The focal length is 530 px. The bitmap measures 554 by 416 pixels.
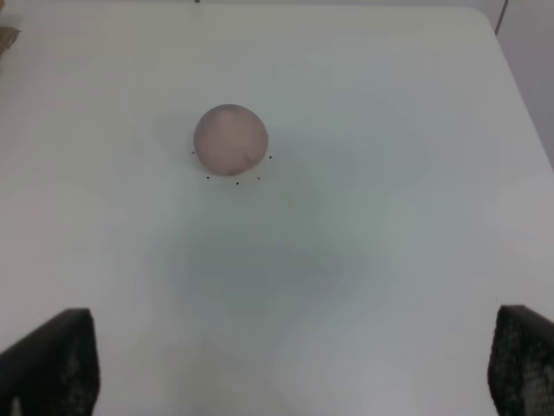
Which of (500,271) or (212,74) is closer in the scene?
(500,271)

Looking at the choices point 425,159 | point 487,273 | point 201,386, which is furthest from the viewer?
point 425,159

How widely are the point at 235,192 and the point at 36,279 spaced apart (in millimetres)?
181

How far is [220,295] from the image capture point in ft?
1.380

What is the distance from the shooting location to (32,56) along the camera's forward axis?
60.1cm

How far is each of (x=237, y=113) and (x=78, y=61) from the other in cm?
24.3

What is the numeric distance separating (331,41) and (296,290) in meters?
0.358

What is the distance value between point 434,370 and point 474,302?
0.239ft

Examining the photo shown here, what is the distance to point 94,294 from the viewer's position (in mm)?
416

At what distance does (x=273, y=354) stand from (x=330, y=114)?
279mm

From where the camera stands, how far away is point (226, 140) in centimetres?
46.8

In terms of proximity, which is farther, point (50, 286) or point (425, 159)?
point (425, 159)

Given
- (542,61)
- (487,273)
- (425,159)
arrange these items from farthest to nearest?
1. (542,61)
2. (425,159)
3. (487,273)

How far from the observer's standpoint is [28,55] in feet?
1.974

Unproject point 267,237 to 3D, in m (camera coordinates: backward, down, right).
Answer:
(-0.459, 0.025, -0.010)

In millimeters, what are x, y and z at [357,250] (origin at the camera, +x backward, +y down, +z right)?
(-456, 36, 68)

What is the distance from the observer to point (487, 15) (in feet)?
2.356

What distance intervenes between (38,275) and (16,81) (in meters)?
0.259

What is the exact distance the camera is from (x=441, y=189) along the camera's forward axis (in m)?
0.505

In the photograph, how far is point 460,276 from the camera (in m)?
0.444

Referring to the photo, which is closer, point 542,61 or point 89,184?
point 89,184

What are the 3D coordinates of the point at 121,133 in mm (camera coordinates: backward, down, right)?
(-532, -76, -158)

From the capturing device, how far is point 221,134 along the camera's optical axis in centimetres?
46.7
